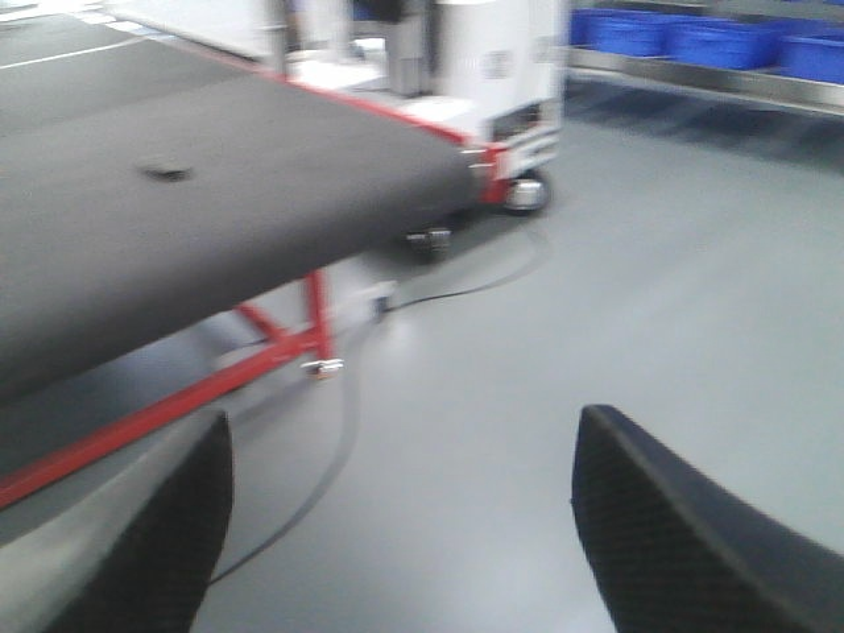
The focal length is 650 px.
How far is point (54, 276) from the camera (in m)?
0.653
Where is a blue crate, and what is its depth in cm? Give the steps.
Pixel: (813, 58)
Endpoints: (812, 34), (812, 79)
Span in pixels = 79 - 34 = 45 px
Actual span: about 17.4 cm
Distance from the camera = focal length * actual span / span in pixels = 650 * 17.4 / 45 = 251.3 cm
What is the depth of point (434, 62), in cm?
216.4
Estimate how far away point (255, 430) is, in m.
1.505
